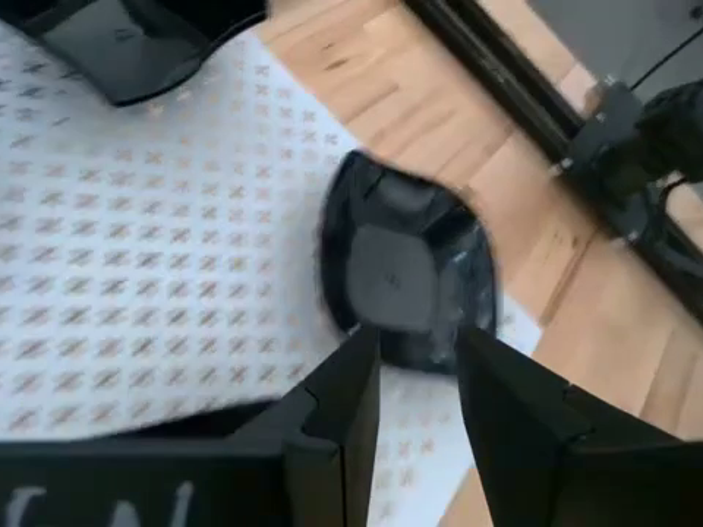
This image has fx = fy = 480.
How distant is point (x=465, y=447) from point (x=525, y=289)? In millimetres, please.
approx 261 mm

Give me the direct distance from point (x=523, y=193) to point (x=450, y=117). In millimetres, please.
I'd say 108 mm.

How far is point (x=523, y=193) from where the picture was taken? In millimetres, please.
It's about 478 mm away.

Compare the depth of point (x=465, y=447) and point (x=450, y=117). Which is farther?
The farther one is point (x=450, y=117).

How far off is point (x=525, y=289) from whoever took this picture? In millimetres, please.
Depth: 435 mm.

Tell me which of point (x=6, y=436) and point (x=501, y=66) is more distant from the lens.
Point (x=501, y=66) is the farther one.

